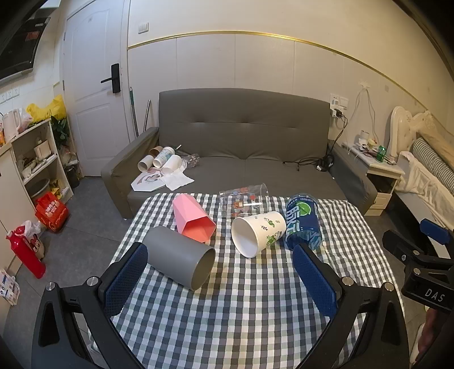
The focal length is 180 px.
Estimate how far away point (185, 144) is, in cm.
110.6
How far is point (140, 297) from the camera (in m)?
0.217
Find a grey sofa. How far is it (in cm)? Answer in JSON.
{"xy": [241, 128], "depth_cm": 103.2}
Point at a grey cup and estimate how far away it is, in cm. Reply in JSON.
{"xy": [182, 260], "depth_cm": 21.4}
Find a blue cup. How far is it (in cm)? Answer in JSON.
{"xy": [304, 221], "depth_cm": 27.3}
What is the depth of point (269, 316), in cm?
20.0
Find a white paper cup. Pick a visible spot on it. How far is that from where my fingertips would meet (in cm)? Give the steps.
Where the fingertips would meet: pixel (220, 240), depth: about 13.1 cm
White paper cup: pixel (257, 233), depth: about 25.8 cm
Forward = object depth - fingertip depth = 25.8 - 13.1 = 12.7 cm
Right of the fingertips: about 5.5 cm
Down from the fingertips: about 2.4 cm
Straight-line distance = sqrt(forward^2 + right^2 + down^2) = sqrt(12.7^2 + 5.5^2 + 2.4^2) = 14.0 cm
